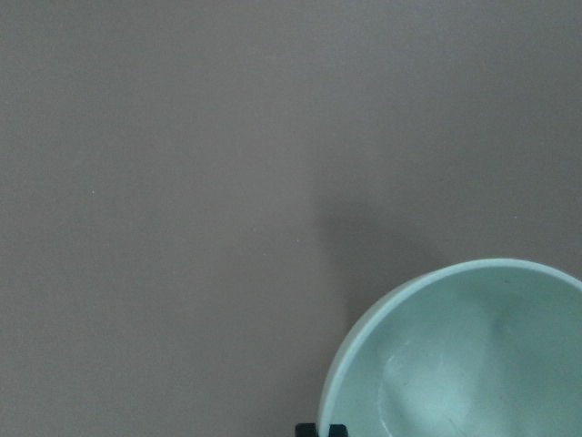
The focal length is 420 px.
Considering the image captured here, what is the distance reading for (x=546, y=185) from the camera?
222mm

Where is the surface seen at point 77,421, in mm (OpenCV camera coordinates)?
(-94, 88, 185)

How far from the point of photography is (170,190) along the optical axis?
0.638 feet

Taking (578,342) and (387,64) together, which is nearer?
(578,342)

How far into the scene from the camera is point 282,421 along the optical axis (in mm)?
198

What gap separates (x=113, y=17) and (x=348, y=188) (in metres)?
0.14

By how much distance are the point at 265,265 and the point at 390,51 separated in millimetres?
123

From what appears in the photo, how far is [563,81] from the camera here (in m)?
0.23

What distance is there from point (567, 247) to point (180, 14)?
228 mm

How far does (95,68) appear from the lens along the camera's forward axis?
192 millimetres

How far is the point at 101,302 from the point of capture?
18.8 centimetres

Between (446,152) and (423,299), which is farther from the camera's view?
(446,152)

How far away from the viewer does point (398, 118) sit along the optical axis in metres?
0.21

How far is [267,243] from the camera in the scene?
0.20 meters

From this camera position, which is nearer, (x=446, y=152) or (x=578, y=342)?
(x=578, y=342)

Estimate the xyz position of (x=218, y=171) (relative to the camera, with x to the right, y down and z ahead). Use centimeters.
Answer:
(-3.4, -2.3, 19.8)

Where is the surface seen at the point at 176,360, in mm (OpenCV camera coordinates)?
(-52, 63, 192)

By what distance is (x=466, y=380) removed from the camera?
200mm

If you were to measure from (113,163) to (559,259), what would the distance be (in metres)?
0.23

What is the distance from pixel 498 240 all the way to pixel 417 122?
0.241ft

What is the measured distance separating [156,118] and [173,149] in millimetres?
16
